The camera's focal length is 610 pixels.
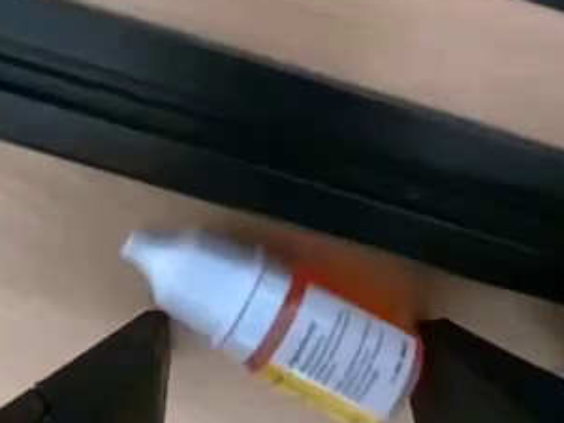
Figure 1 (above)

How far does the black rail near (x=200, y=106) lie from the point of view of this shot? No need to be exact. 3 inches
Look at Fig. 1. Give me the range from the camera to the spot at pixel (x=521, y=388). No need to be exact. 3 inches
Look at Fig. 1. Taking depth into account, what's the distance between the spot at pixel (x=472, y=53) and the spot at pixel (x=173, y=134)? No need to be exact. 2 inches
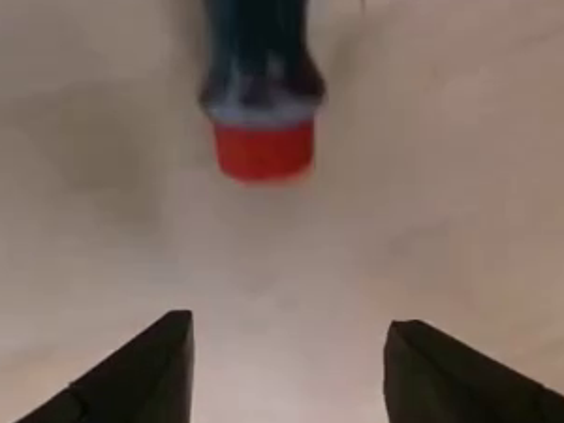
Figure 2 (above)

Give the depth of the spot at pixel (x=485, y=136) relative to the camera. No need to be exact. 5 inches
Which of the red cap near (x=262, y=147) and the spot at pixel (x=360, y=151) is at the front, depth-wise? The red cap near (x=262, y=147)
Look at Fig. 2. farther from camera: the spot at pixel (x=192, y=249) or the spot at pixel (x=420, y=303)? The spot at pixel (x=420, y=303)
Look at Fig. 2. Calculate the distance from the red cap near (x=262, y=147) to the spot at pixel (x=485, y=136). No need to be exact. 2 inches
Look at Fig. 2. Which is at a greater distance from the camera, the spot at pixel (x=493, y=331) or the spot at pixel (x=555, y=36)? The spot at pixel (x=493, y=331)
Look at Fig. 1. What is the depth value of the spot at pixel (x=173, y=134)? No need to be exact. 4 inches
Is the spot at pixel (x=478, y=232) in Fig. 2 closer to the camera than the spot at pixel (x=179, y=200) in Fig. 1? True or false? False
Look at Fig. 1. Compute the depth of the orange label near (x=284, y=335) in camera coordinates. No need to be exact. 4 inches
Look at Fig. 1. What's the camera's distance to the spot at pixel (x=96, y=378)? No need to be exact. 3 inches
